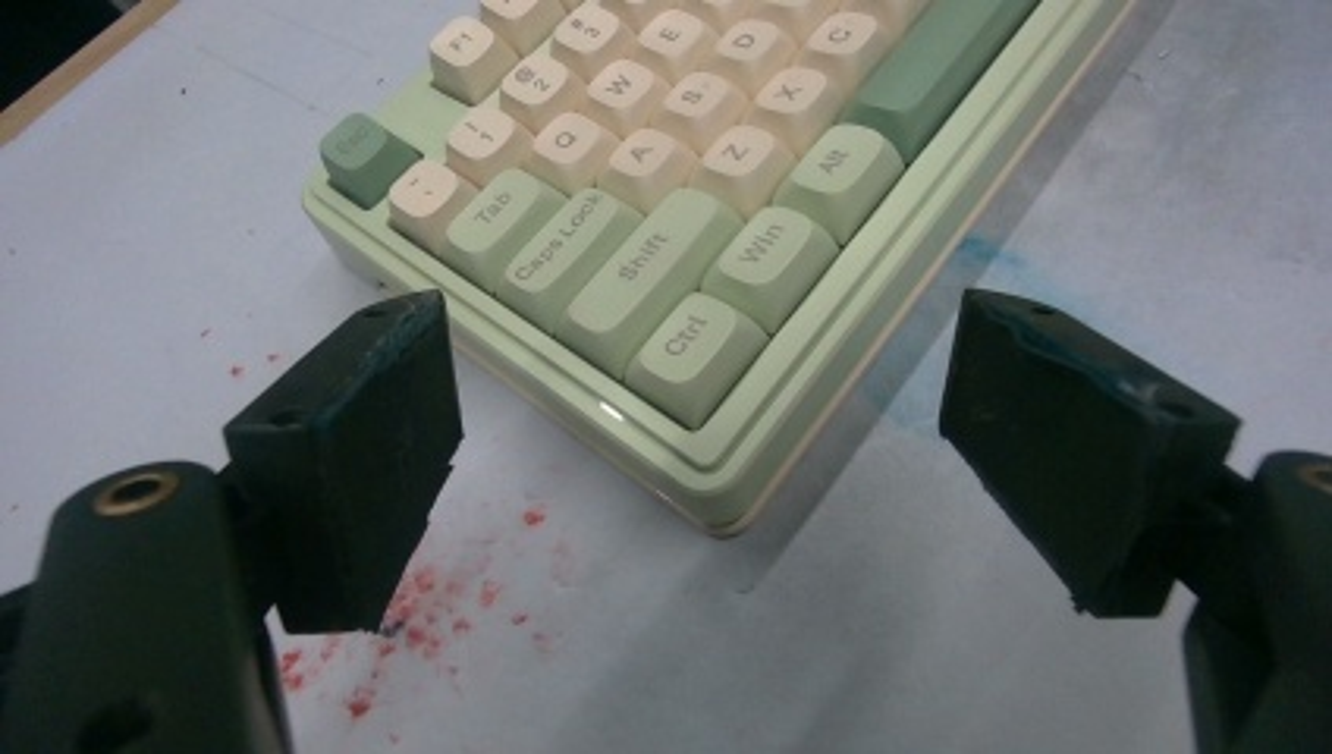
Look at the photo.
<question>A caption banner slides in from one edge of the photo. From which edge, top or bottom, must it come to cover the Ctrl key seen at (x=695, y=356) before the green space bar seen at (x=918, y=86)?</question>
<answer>bottom</answer>
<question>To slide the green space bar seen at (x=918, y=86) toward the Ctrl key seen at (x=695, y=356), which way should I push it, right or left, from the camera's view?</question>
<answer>left</answer>
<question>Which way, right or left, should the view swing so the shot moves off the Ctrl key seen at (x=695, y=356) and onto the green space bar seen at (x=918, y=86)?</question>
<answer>right</answer>
